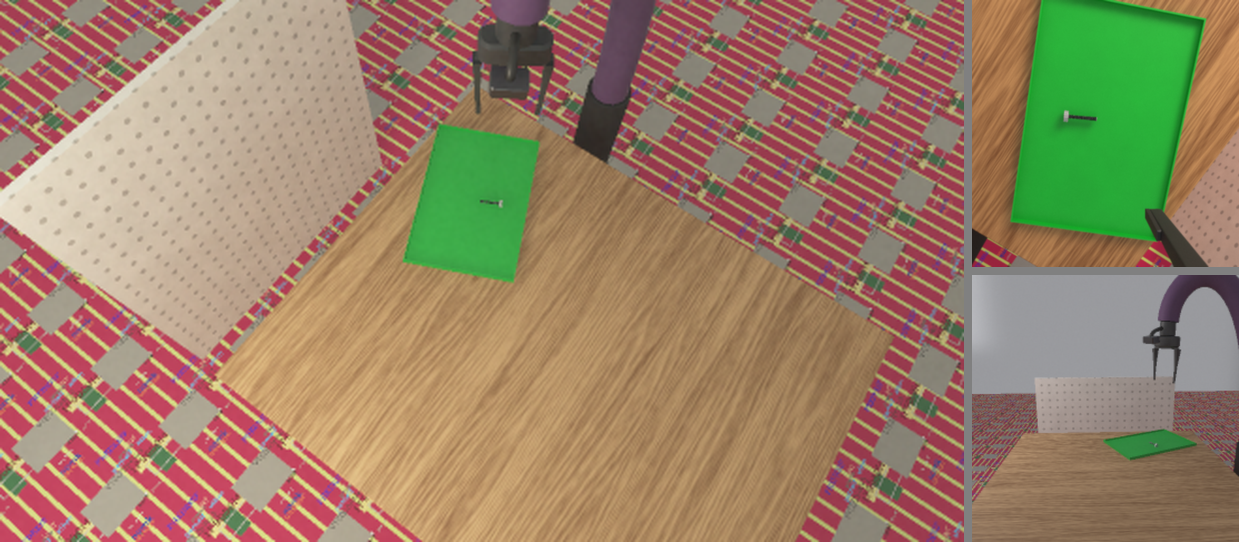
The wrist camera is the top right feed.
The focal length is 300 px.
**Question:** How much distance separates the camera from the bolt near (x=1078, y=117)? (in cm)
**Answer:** The bolt near (x=1078, y=117) sits about 37.1 centimetres away.

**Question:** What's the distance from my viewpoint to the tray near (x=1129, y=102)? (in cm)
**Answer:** Somewhere near 38.4 centimetres.

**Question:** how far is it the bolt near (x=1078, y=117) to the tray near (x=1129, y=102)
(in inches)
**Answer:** Straight line: 2.7 inches.

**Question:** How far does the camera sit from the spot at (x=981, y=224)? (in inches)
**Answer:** That's 15.4 inches.

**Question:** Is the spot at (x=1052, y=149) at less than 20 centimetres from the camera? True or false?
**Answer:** false

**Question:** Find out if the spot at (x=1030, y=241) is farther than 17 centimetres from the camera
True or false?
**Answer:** true

